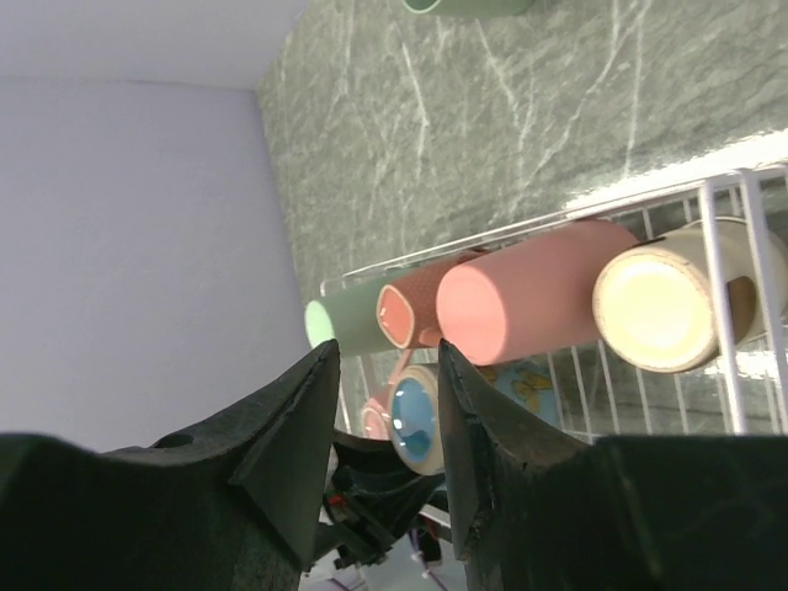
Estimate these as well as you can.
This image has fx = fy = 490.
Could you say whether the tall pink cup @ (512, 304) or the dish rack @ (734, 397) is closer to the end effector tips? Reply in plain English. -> Measured against the tall pink cup @ (512, 304) and the dish rack, the gripper tips sit closer to the tall pink cup.
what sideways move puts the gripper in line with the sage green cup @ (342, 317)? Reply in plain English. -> The left/right displacement of the sage green cup @ (342, 317) relative to the tool tip is 5.2 cm left.
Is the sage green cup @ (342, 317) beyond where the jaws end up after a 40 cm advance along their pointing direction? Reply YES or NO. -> NO
